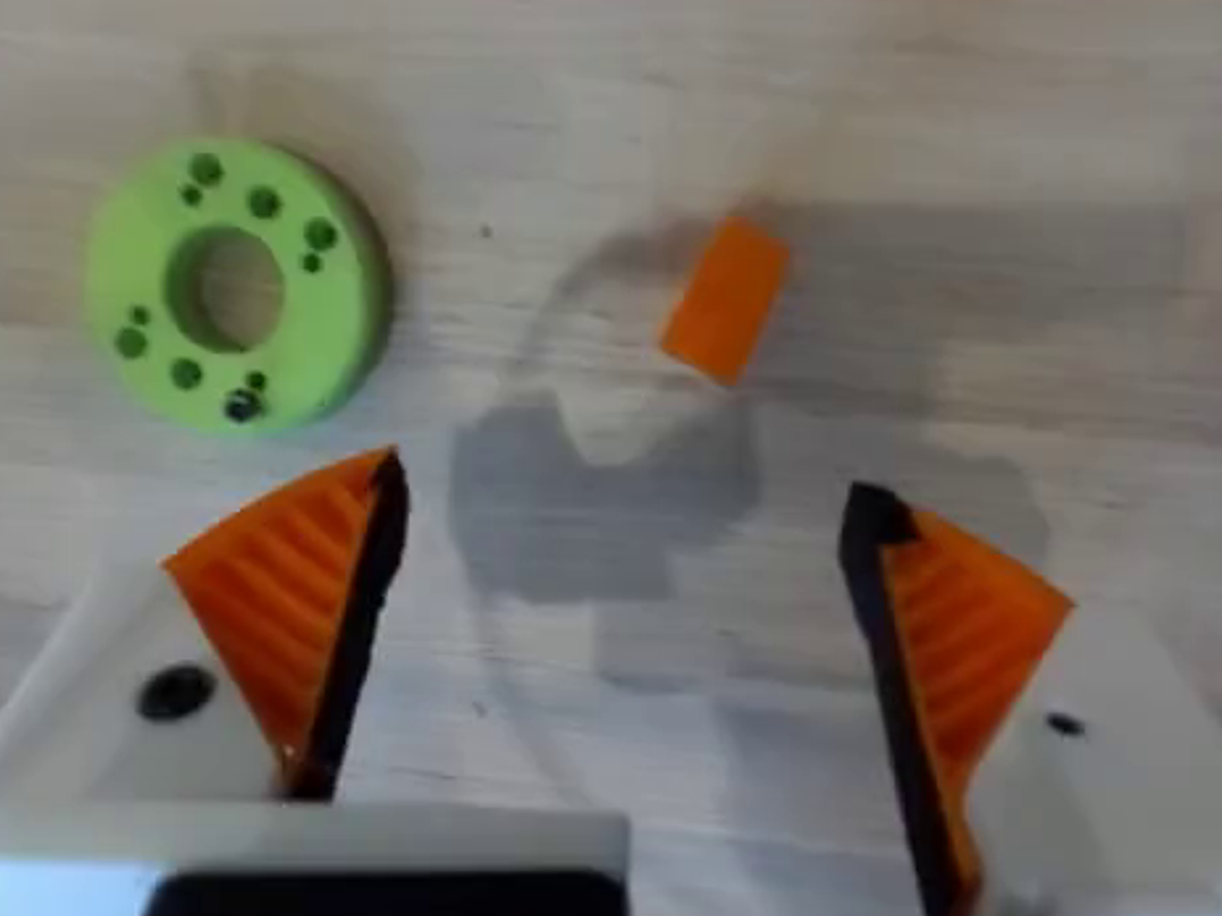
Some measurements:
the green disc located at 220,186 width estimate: 0.091 m
